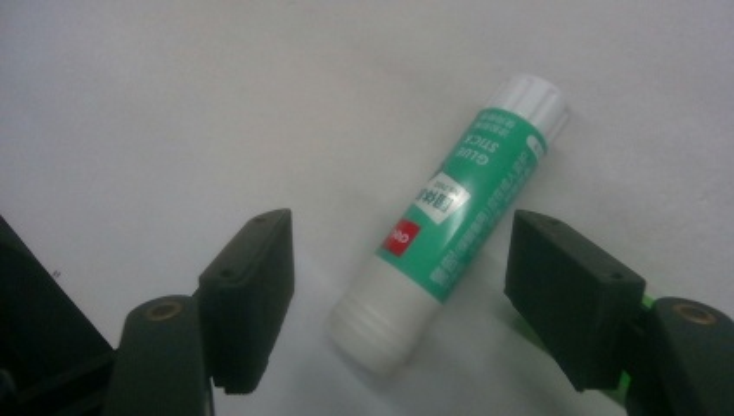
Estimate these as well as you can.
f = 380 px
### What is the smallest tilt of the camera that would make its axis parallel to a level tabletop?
73°

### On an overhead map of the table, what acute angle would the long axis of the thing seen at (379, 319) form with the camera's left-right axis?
53°

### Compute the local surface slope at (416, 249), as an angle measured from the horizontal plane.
5°

